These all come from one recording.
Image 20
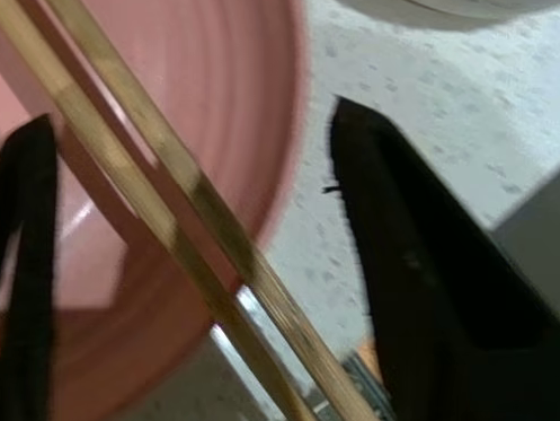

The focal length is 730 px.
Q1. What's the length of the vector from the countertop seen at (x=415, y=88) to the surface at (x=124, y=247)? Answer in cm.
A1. 10.0 centimetres

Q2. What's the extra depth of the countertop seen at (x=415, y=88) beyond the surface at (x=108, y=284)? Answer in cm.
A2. 4.4 centimetres

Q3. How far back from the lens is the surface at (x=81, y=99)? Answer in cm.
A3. 17.4 centimetres

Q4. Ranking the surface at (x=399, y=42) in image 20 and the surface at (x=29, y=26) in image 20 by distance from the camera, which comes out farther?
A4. the surface at (x=399, y=42) in image 20

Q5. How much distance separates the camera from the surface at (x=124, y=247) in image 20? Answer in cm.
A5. 18.7 centimetres

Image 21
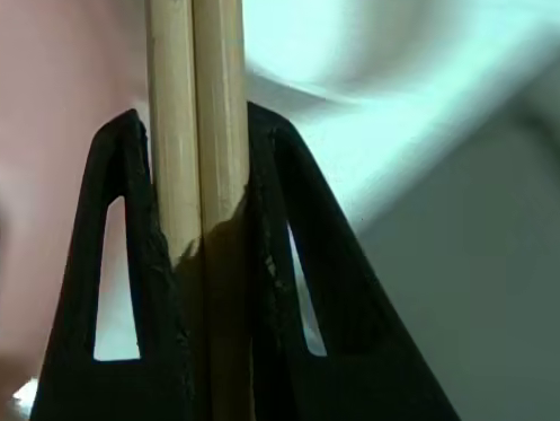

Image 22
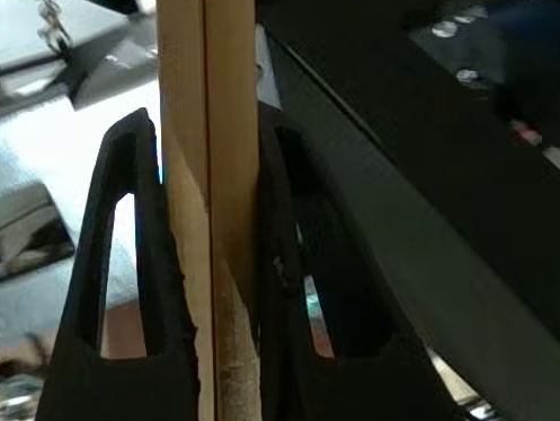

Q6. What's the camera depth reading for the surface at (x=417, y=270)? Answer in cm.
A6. 28.0 centimetres

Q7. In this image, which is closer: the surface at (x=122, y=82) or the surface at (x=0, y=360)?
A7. the surface at (x=122, y=82)

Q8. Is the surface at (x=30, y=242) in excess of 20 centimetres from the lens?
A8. yes

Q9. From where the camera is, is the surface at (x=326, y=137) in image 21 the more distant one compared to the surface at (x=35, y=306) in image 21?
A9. yes

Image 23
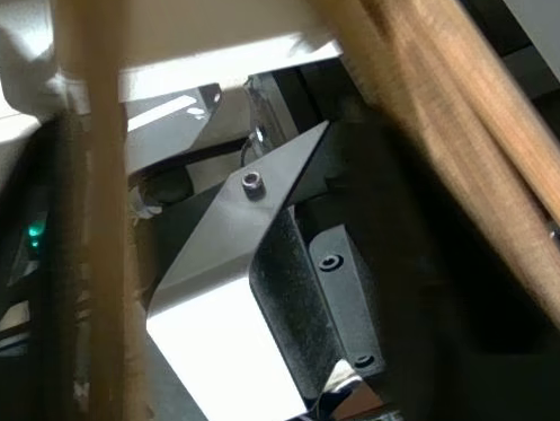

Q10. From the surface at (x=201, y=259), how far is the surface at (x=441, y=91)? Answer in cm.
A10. 22.7 centimetres

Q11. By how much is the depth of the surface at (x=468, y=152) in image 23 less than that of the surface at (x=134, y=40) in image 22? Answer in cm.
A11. 23.7 centimetres

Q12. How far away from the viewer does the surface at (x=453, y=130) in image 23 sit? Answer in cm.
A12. 12.3 centimetres

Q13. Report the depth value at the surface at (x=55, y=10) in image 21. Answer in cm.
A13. 23.6 centimetres

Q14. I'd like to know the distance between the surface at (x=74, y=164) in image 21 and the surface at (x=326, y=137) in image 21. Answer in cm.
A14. 11.3 centimetres

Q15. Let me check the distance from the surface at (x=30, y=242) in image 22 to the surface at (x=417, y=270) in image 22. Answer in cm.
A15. 21.0 centimetres

